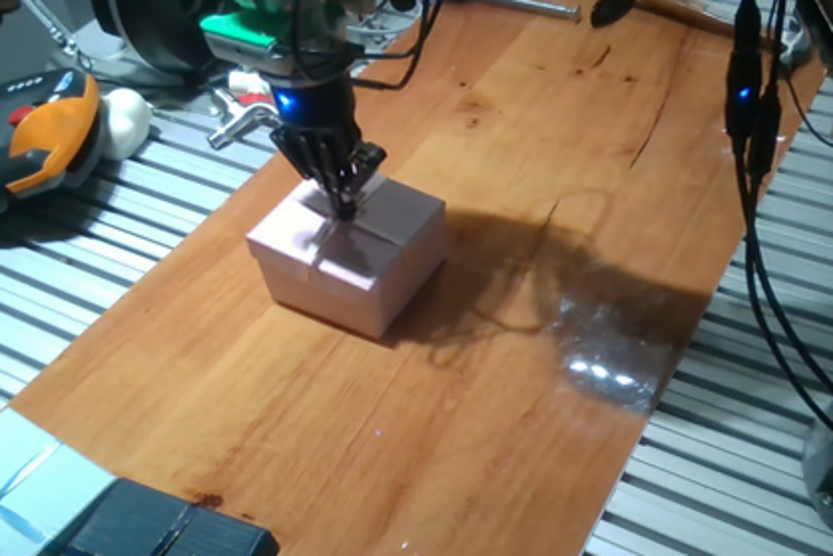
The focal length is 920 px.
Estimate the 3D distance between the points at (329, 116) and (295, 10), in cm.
10.2
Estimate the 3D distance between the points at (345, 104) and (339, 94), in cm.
1.3
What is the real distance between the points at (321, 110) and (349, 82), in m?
0.041
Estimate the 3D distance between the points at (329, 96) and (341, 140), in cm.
5.0
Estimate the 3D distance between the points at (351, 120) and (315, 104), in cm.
4.4
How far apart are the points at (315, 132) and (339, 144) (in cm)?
2.9
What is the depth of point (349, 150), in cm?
89.0
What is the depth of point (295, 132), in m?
0.906
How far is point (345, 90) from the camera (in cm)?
85.5
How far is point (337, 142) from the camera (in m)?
0.884
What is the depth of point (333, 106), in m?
0.850
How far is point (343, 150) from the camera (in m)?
0.888
